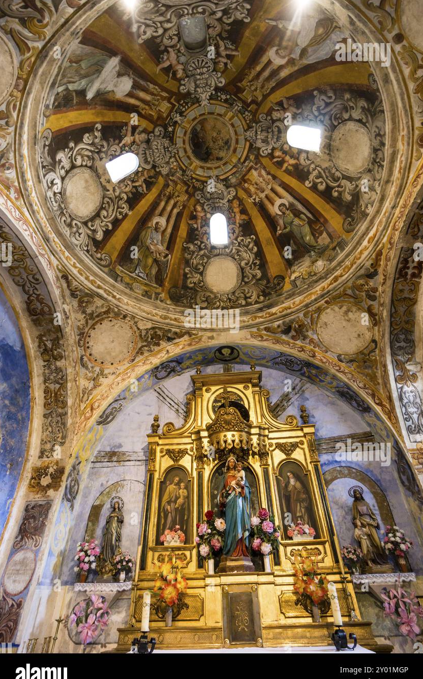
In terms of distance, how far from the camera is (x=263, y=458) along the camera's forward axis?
10795mm

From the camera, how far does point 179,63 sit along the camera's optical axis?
10.7 metres

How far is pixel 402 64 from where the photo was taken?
312 inches

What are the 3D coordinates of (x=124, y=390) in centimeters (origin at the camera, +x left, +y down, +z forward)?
(265, 155, 1189)

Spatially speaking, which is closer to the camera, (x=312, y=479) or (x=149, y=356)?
(x=312, y=479)

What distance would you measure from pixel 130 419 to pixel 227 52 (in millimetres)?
10732

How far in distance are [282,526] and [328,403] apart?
3.84 metres

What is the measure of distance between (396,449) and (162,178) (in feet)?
33.7

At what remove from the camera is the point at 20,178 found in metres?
8.83

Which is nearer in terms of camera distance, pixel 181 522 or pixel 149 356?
pixel 181 522

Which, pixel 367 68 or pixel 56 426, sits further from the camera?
pixel 56 426

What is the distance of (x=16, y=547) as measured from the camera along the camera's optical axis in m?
8.92

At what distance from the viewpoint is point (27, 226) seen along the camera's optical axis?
30.6 feet

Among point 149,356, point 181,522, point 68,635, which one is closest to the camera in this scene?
point 68,635

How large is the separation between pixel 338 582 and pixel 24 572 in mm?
6969

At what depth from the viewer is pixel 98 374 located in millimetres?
11719

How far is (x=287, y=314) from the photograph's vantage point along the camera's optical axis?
39.4 ft

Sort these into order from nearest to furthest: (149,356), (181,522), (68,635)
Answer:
1. (68,635)
2. (181,522)
3. (149,356)

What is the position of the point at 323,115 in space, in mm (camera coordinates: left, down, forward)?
(-3067, -6145, 10787)

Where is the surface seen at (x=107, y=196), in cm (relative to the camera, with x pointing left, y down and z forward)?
(308, -423, 1161)

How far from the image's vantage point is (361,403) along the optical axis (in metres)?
11.0

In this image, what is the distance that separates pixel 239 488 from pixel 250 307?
5.60 metres

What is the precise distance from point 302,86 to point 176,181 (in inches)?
174
